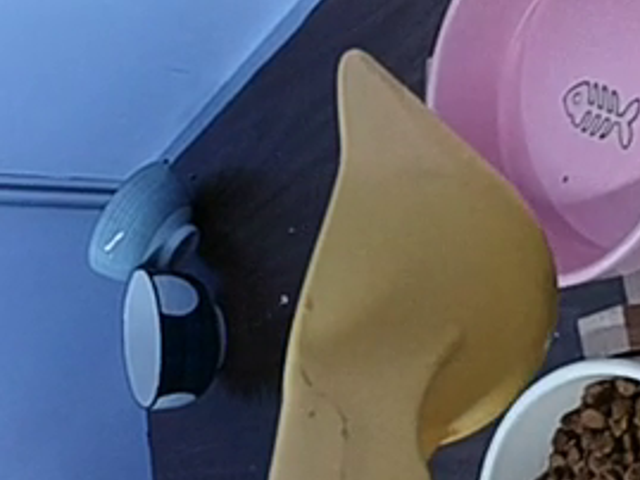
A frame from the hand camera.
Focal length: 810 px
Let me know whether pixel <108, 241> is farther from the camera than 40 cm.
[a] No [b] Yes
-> b
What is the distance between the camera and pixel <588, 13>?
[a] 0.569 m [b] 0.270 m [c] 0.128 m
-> b
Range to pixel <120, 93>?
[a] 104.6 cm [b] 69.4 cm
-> b
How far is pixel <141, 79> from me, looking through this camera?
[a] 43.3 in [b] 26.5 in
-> b
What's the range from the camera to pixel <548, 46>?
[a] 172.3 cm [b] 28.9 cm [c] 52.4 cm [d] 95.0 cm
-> b
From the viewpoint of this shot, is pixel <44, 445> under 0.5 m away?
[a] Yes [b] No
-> b
